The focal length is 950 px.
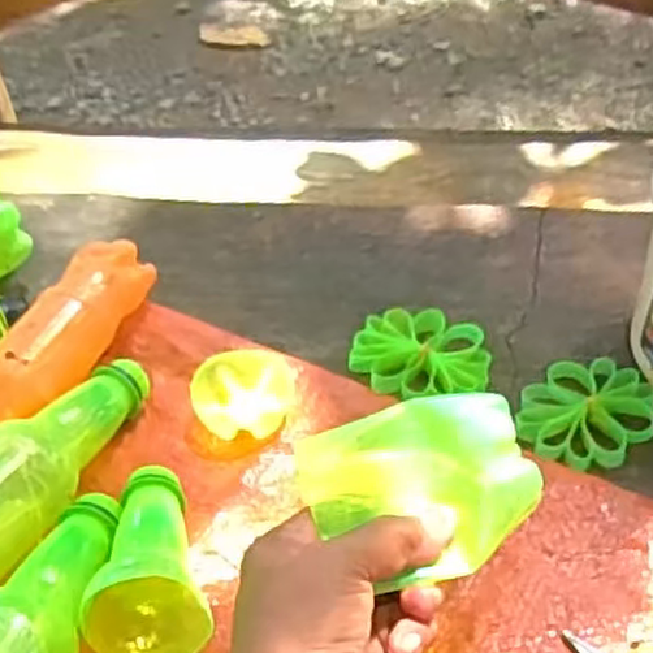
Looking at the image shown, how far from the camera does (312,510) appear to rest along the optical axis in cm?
38.8

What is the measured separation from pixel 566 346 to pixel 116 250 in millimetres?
268

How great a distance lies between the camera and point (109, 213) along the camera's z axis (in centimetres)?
68.8

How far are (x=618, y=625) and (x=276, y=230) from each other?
14.09 inches

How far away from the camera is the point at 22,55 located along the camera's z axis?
8.420ft

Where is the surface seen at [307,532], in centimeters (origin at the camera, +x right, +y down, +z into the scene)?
(-0.8, 8.3, 37.4)

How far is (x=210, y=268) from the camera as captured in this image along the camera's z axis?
63.2 centimetres

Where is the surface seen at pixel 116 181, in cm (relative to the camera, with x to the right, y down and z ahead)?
(-26.5, -17.5, 124.6)

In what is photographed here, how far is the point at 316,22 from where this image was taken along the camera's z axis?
8.640ft

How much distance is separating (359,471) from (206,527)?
0.317 feet

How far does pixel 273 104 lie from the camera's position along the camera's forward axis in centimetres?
234.4

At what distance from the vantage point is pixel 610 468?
49.3 cm

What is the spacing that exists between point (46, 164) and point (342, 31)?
56.80 inches

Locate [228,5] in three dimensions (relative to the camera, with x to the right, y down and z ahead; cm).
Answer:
(-26.4, -82.7, 273.4)

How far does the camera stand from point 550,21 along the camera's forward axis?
2.555 meters

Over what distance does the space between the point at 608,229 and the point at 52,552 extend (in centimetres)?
42.5

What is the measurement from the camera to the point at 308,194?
4.070ft

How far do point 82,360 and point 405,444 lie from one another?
0.210 m
